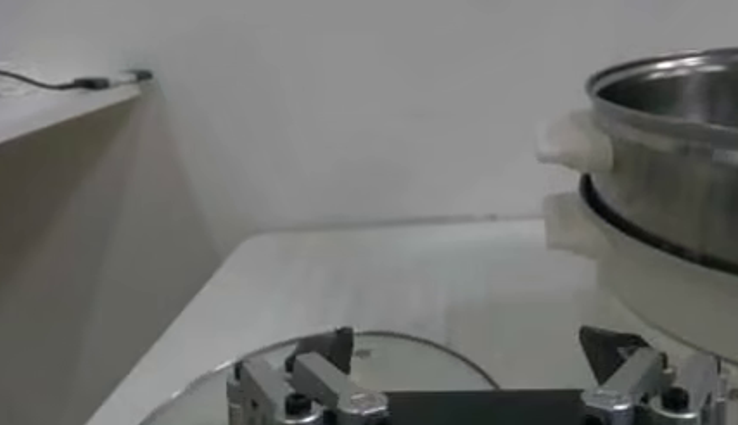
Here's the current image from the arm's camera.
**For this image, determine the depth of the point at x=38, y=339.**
Maybe 36.7 in.

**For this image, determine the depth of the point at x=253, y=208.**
Maybe 30.7 in.

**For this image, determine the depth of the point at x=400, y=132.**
Maybe 27.7 in.

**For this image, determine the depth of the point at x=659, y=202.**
Maybe 11.3 in.

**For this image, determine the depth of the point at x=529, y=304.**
Maybe 20.6 in.

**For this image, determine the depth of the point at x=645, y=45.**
Maybe 23.9 in.

